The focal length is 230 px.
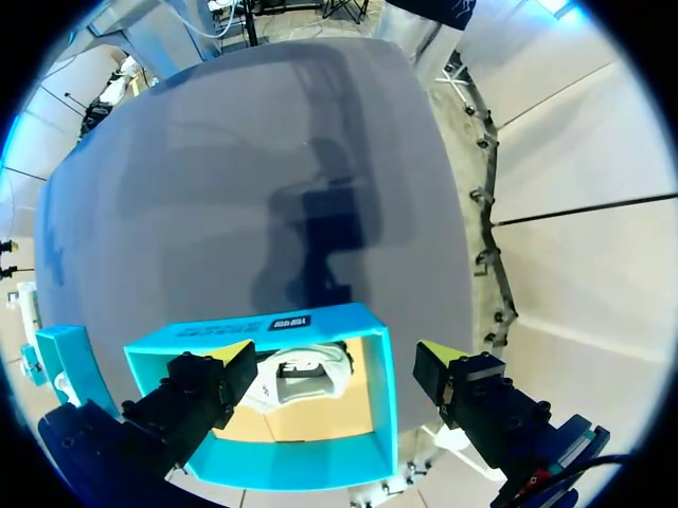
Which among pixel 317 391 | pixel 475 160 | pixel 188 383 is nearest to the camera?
pixel 188 383

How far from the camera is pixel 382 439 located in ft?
0.93

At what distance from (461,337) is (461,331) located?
0.01 meters

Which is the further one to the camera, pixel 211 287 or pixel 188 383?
pixel 211 287

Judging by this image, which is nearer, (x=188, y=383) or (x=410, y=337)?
(x=188, y=383)

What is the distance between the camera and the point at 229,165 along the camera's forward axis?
0.34 m

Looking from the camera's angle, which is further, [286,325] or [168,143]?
[168,143]

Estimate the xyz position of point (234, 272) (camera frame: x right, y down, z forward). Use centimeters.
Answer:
(-17.2, 2.2, 34.7)

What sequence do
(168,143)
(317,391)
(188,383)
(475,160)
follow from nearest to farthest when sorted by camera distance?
(188,383) → (317,391) → (168,143) → (475,160)

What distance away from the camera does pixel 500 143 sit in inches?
43.83

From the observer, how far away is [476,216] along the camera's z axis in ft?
4.03

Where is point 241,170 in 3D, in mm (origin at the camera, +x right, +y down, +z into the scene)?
(-170, -156, 348)

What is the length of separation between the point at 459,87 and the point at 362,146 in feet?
5.90

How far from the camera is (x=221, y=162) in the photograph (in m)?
0.34

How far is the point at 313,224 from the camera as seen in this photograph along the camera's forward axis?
1.183 feet

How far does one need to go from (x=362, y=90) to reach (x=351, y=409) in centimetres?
64.3

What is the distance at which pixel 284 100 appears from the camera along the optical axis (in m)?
0.35

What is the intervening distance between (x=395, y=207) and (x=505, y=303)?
58.04 inches

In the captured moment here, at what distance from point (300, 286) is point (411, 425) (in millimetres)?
405

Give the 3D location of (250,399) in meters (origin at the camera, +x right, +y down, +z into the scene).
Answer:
(-0.115, 0.185, 0.237)

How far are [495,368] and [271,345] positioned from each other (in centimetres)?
20.9

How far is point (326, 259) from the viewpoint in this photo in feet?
1.19

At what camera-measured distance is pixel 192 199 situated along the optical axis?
338 millimetres
